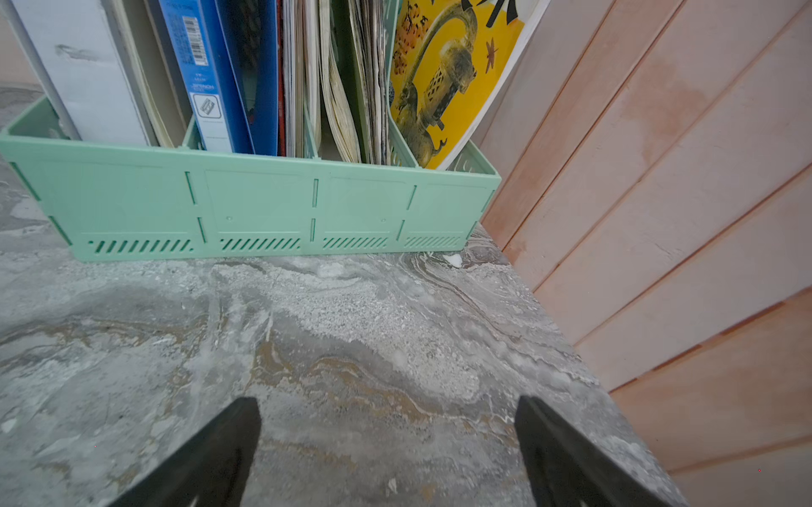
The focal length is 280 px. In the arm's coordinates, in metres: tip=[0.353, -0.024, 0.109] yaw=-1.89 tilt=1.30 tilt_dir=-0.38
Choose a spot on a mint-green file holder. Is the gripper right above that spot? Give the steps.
Mint-green file holder: at (263, 210)
Spot straight below the gripper: (354, 480)
Gap right in the image: about -0.090 m
Gap up in the image: about 0.139 m
Image right, in the arm's axes = (cos(yaw), sin(yaw)) = (cos(-1.89), sin(-1.89)) = (-0.314, -0.949)
Image up, in the arm's axes = (-sin(yaw), cos(yaw)) = (0.949, -0.314)
Move = gap right * image right + gap up * image up = -0.090 * (-0.314, -0.949) + 0.139 * (0.949, -0.314) = (0.160, 0.042) m
Goal = tip + move = (0.353, -0.024) + (0.160, 0.042) = (0.513, 0.018) m
Distance to move = sqrt(0.160^2 + 0.042^2) = 0.165 m
Lined up (within 0.02 m)? 0.165 >= 0.02, so no
